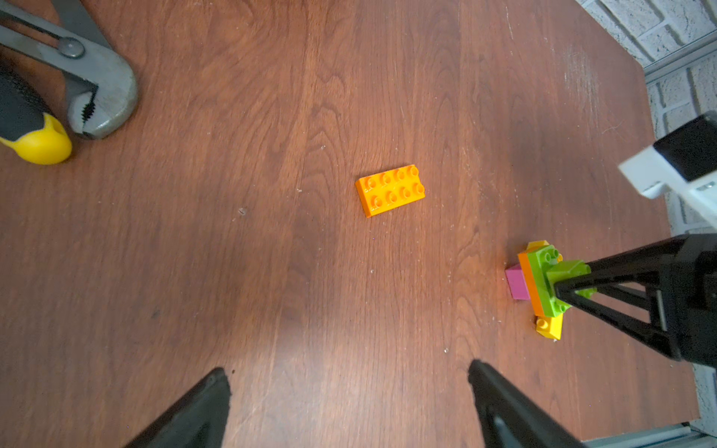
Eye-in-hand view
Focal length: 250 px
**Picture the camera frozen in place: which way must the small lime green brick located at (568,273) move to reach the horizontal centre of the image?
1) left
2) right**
1

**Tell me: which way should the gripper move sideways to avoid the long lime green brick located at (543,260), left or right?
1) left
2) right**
1

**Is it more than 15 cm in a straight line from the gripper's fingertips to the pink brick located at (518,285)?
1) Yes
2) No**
1

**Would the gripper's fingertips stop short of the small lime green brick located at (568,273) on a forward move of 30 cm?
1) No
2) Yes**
1

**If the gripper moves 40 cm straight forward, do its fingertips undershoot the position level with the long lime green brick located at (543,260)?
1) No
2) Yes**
1

